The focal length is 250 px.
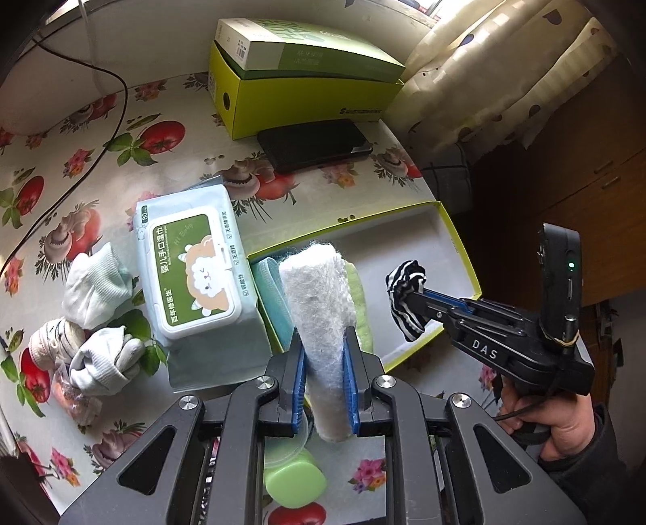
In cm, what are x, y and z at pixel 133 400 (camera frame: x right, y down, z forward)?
(-18.4, 12.6, 16.4)

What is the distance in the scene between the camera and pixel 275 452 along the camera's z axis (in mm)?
152

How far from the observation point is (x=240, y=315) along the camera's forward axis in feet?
0.56

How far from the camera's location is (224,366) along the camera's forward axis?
0.18 meters

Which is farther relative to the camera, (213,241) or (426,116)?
(426,116)

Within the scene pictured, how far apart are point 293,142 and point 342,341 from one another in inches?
11.17

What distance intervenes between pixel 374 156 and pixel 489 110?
0.29m

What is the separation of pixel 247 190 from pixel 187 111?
18.2 centimetres

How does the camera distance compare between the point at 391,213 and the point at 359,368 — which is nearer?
the point at 359,368

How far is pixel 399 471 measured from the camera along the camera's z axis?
0.04 meters

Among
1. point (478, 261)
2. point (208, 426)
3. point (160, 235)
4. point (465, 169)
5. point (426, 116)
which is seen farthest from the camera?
point (478, 261)

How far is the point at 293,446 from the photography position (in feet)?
0.52

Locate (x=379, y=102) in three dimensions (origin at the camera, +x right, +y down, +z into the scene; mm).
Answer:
(96, -280, 335)

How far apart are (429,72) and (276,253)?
0.43 metres

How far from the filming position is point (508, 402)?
14.0 cm

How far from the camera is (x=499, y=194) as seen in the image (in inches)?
29.01

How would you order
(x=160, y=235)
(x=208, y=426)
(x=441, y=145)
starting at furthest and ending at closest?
(x=441, y=145)
(x=160, y=235)
(x=208, y=426)

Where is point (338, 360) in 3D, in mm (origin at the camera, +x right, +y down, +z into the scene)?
(7, 38, 101)

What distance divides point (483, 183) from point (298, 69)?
852 millimetres

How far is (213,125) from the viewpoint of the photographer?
0.28m

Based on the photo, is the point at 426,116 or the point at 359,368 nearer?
the point at 359,368

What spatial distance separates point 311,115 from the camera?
0.31m

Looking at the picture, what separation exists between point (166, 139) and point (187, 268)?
8.71 inches
